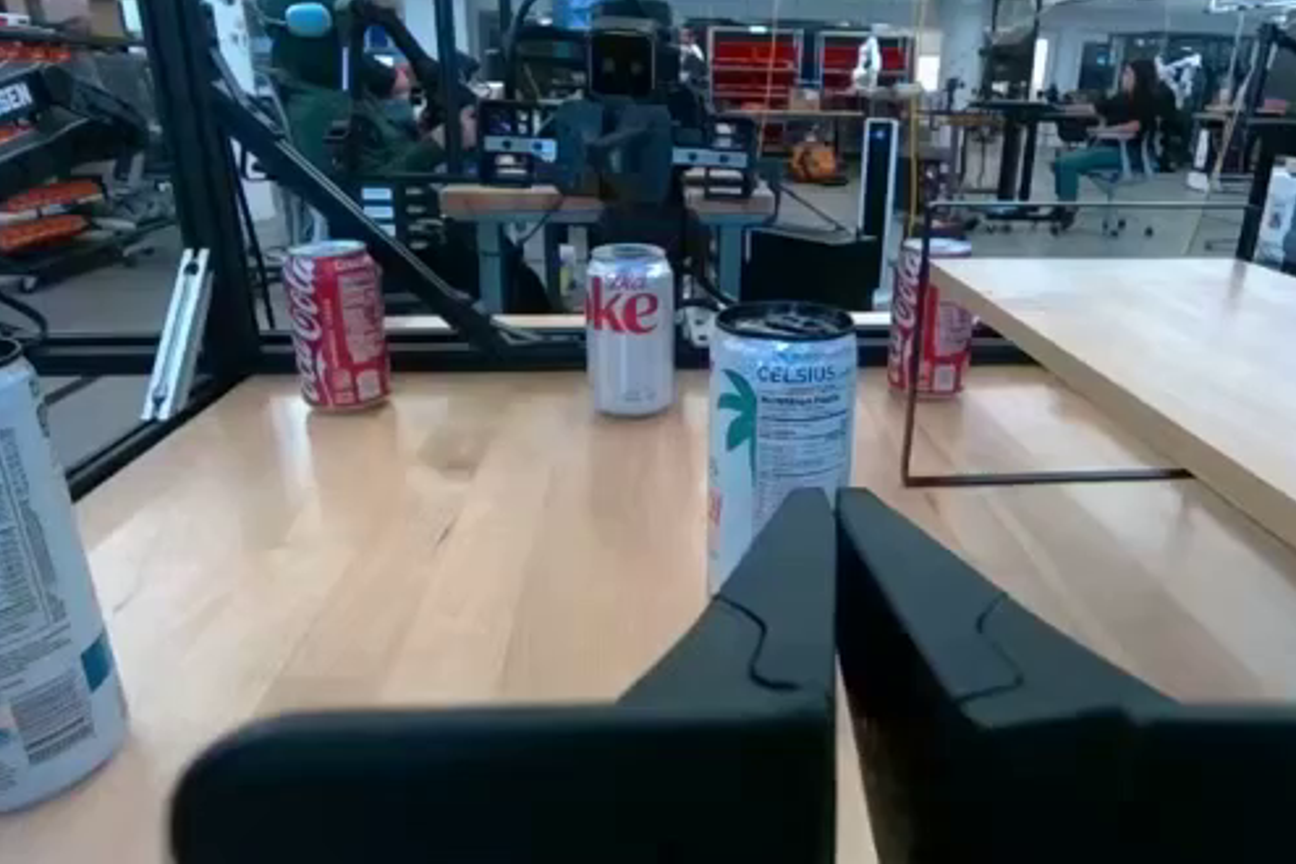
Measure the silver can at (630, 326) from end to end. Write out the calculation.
Physical size: about 12.6 cm
Edges: (630, 244), (630, 414)
Apparent size = 414 - 244 = 170 px
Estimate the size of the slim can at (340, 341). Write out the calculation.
Physical size: about 12.5 cm
Edges: (325, 241), (351, 409)
Apparent size = sqrt((351 - 325)^2 + (409 - 241)^2) = 170 px
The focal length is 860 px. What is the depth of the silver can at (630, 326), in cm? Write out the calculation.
Depth = focal length * physical size / apparent size = 860 * 12.6 / 170 = 63.7 cm
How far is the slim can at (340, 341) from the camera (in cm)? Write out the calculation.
Depth = focal length * physical size / apparent size = 860 * 12.5 / 170 = 63.2 cm
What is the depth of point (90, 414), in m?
0.640
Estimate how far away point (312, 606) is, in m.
0.411
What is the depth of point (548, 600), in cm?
41.9
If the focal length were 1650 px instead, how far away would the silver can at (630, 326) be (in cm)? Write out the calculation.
Depth = focal length * physical size / apparent size = 1650 * 12.6 / 170 = 122.3 cm
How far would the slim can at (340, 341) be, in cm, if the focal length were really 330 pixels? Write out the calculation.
Depth = focal length * physical size / apparent size = 330 * 12.5 / 170 = 24.3 cm
